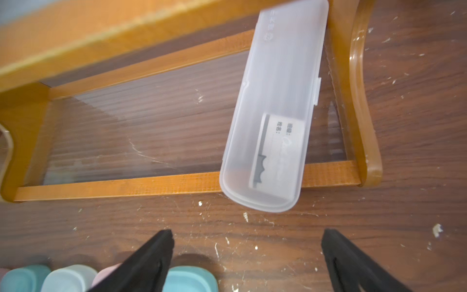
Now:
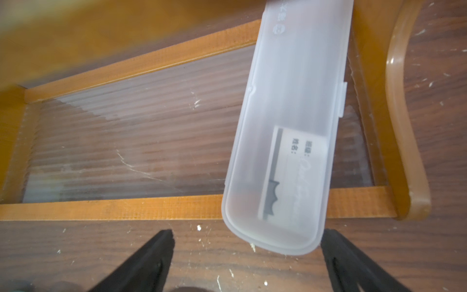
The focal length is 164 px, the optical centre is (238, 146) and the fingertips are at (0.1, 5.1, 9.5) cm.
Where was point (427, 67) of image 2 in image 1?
[391, 68]
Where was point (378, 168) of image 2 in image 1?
[348, 147]
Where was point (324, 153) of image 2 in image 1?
[302, 132]
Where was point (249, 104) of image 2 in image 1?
[243, 95]
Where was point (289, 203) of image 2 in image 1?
[273, 172]
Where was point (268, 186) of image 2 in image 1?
[257, 159]
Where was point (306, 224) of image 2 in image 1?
[286, 188]
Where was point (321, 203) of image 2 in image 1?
[299, 171]
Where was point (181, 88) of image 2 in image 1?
[187, 86]
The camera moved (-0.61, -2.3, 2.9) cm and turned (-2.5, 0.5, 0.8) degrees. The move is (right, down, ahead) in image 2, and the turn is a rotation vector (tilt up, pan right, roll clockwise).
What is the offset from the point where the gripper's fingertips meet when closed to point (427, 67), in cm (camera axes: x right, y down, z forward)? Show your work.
In image 1: (391, 68)
Lens distortion: small
Corrected for the turn = (391, 68) rotated by (2.5, -0.5, -0.8) degrees = (391, 58)
Disparity in x = 391 − 427 = -36 px
Pixels from centre = 391 − 238 = 153 px
Depth = (focal length × move right − pixels from centre × move ahead) ÷ disparity = (164 × (-0.61) − 153 × 2.9) ÷ (-36) = (-100.04 − 443.7) ÷ (-36) = -543.74 ÷ (-36) = 15.1 cm
Right of the camera ≈ 17.6 cm
Down from the camera ≈ -6.9 cm
Offset = (right, down, depth) − fingertips = (17.6, -6.9, 15.1) − (0.1, 5.1, 9.5) = (17.5, -12.0, 5.6) cm
Would the fingertips close on that exact spot? no
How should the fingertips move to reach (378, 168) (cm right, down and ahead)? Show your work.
In image 1: (348, 147)
Lens distortion: small
Corrected for the turn = (348, 147) rotated by (2.5, -0.5, -0.8) degrees = (346, 138)
Disparity in x = 346 − 378 = -32 px
Pixels from centre = 346 − 238 = 108 px
Depth = (focal length × move right − pixels from centre × move ahead) ÷ disparity = (164 × (-0.61) − 108 × 2.9) ÷ (-32) = (-100.04 − 313.2) ÷ (-32) = -413.24 ÷ (-32) = 12.9 cm
Right of the camera = (x − centre x) × depth ÷ focal length = (378 − 238) × 12.9 ÷ 164 = 11.0 cm
Down from the camera = (y − centre y) × depth ÷ focal length = (168 − 146) × 12.9 ÷ 164 = 1.7 cm
Offset = (right, down, depth) − fingertips = (11.0, 1.7, 12.9) − (0.1, 5.1, 9.5) = (10.9, -3.4, 3.4) cm
Would the fingertips close on that exact spot? no
